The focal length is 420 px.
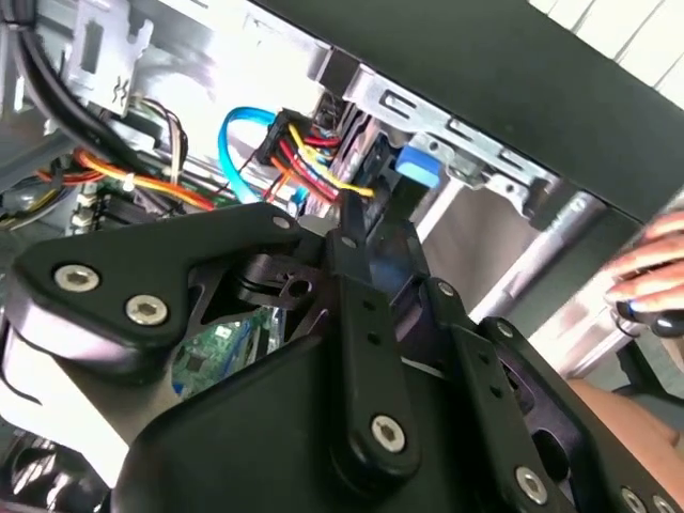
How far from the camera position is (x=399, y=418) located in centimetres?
6.7

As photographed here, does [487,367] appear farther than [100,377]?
Yes

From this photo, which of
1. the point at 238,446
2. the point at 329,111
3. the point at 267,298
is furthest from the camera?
the point at 329,111

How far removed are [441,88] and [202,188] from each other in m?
0.24

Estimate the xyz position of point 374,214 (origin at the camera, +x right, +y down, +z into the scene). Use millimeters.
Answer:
(13, -16, 168)

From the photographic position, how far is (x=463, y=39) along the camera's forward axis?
0.401ft

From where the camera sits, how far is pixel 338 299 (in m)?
0.09

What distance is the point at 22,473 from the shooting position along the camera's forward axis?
325 millimetres

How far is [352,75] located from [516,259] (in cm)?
10.0

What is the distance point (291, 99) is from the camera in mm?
295

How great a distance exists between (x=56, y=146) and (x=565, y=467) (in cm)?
29.2

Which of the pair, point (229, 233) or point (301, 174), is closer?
point (229, 233)

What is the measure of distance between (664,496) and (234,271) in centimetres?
9.9

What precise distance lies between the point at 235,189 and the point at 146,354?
10.2 centimetres

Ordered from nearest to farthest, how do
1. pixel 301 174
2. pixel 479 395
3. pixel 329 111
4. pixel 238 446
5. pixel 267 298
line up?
1. pixel 238 446
2. pixel 479 395
3. pixel 267 298
4. pixel 301 174
5. pixel 329 111

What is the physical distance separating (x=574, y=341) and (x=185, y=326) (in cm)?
44.9

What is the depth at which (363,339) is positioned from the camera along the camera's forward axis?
0.266 feet

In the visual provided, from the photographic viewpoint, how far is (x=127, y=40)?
223mm

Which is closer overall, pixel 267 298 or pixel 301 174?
pixel 267 298

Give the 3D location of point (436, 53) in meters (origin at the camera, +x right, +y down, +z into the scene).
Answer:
(0.028, -0.059, 0.125)

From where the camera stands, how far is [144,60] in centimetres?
28.2

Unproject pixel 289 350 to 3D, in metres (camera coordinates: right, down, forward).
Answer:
(-0.010, 0.018, 0.080)

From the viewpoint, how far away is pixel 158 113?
0.26m
